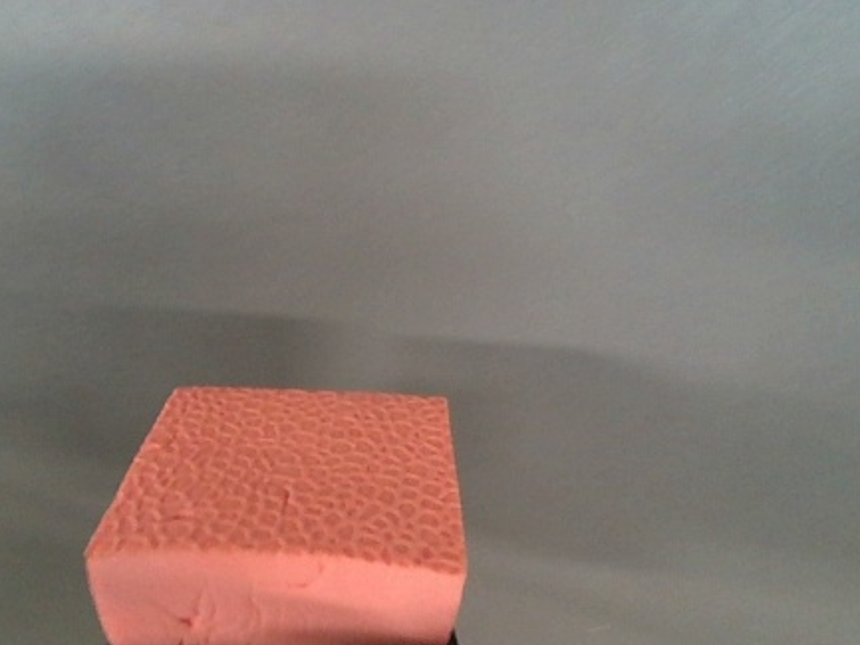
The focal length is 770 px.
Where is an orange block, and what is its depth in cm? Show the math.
Pixel: (277, 556)
Edge pixels: (96, 604), (457, 604)
Span in pixels = 457 - 96 = 361 px
Physical span ~ 5.7 cm
Distance from the camera = focal length * physical span / span in pixels = 770 * 5.7 / 361 = 12.2 cm
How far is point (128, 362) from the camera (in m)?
0.26
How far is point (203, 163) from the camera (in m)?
0.23
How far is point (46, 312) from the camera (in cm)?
25.6
